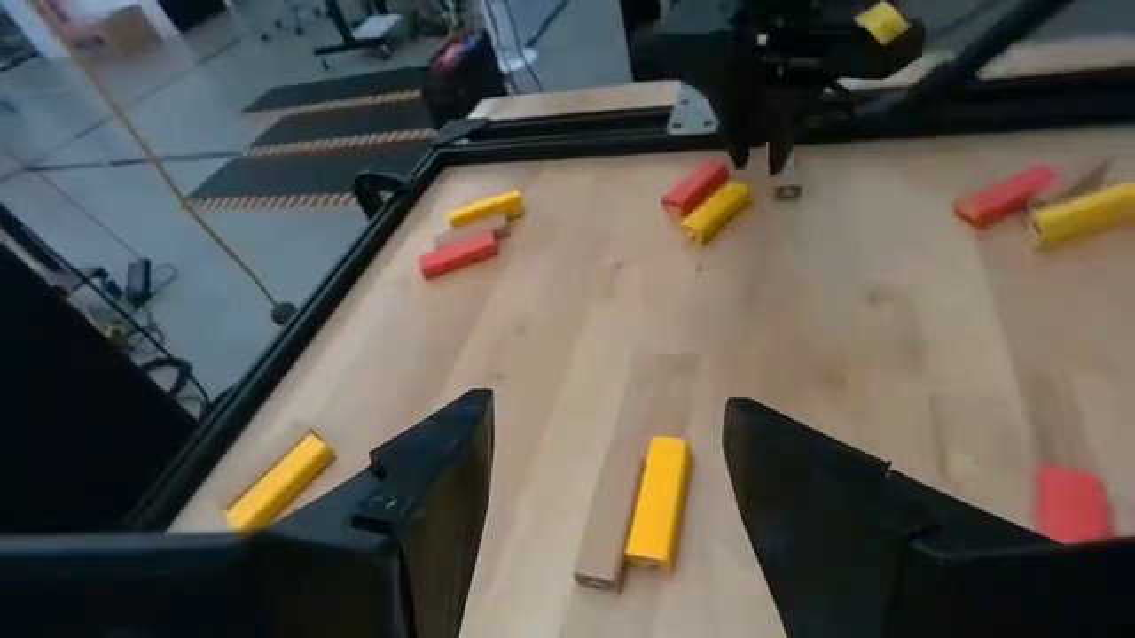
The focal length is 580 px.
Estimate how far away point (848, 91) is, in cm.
57.6
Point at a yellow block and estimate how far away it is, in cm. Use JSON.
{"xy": [660, 500], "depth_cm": 32.0}
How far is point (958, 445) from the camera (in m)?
0.32
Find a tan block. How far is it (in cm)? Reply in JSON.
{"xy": [603, 536], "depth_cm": 31.4}
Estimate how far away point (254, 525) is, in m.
0.38
